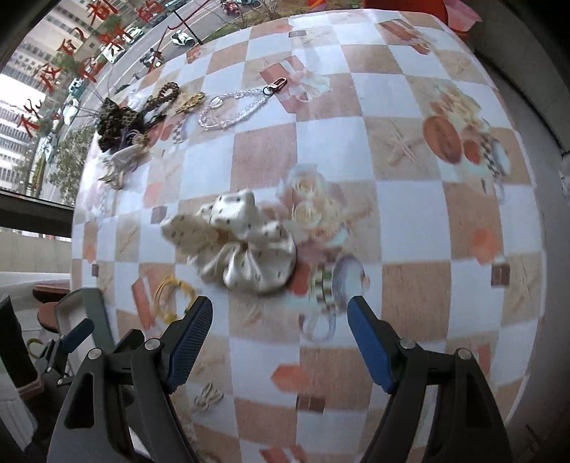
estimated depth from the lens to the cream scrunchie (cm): 16.6
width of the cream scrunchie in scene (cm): 8.6
